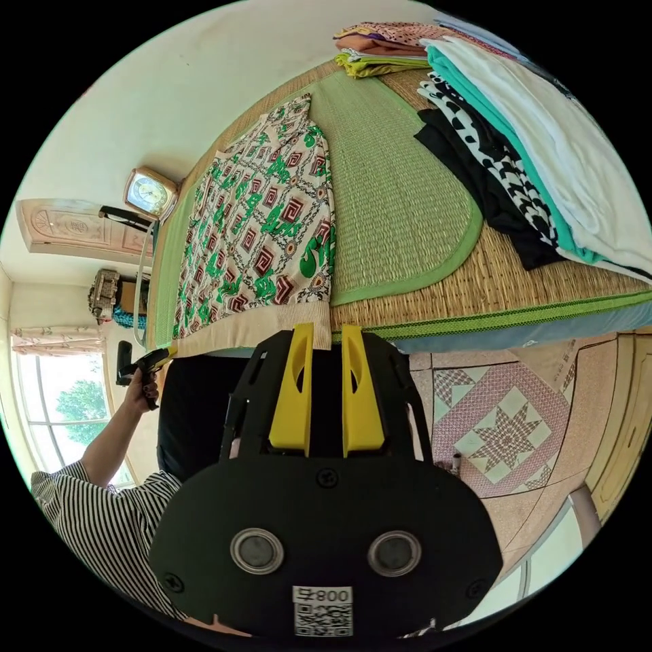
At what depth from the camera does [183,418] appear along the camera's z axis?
34.5cm

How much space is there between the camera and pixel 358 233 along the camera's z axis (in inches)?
7.44

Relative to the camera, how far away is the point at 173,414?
34.8cm

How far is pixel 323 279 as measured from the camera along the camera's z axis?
20.0 centimetres

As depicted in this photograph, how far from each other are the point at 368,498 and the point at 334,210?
25.4 cm

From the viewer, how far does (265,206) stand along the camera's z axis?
10.76 inches

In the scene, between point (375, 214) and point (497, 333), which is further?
point (375, 214)

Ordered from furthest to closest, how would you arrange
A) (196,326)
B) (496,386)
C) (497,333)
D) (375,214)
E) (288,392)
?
(496,386)
(196,326)
(375,214)
(497,333)
(288,392)

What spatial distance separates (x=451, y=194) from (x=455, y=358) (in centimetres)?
59.2

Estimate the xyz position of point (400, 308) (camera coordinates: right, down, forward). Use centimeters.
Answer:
(6.6, -2.1, 16.7)

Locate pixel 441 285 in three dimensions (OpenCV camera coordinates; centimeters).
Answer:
(9.9, -3.9, 14.8)

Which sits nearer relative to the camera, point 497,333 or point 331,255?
point 497,333

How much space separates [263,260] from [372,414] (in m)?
0.258

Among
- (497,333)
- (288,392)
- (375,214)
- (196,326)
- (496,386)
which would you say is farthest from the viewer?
(496,386)

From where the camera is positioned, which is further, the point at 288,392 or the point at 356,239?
the point at 356,239

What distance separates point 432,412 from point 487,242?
66.2 cm

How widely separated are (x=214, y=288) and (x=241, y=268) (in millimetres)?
94

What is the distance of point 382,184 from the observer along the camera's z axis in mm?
176

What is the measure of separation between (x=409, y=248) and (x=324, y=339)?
12.4 centimetres

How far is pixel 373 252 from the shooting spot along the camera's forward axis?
0.179 m

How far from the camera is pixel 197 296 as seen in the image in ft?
1.242

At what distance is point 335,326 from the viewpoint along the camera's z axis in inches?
7.93

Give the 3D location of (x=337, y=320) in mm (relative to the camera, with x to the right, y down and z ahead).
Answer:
(10, -10, 200)
